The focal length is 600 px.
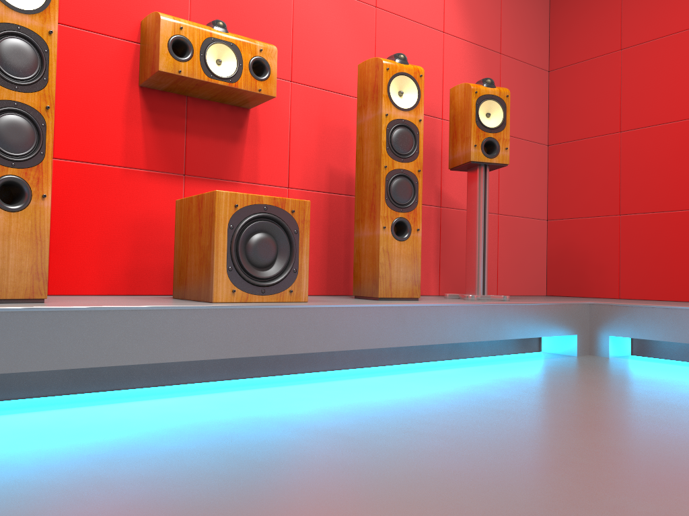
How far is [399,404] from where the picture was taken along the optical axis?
161 cm

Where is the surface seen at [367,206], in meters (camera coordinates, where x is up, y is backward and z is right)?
(0.22, -2.54, 0.10)

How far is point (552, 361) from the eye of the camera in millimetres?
2578

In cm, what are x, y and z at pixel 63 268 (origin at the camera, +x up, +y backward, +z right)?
(-4, -219, -103)

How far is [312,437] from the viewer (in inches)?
49.6

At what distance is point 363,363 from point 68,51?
1.60 meters

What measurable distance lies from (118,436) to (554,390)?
4.28 feet

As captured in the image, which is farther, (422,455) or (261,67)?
(261,67)

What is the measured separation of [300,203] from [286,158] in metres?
0.74

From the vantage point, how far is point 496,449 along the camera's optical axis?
3.94 ft

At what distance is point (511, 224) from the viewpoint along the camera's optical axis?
374 cm

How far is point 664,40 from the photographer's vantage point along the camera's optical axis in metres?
3.39

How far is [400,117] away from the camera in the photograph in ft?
8.15

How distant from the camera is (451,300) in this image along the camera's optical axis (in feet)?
8.61

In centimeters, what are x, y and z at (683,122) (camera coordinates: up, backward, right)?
(75, -328, 187)

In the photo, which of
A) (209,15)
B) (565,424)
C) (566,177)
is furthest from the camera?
(566,177)

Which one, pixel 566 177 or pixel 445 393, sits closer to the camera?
pixel 445 393

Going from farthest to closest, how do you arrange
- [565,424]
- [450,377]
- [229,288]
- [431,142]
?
[431,142]
[450,377]
[229,288]
[565,424]

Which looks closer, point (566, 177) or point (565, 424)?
point (565, 424)

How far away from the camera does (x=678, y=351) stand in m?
2.69

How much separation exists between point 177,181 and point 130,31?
609 millimetres

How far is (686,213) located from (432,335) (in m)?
1.94

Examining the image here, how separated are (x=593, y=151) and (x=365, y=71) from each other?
1839 mm
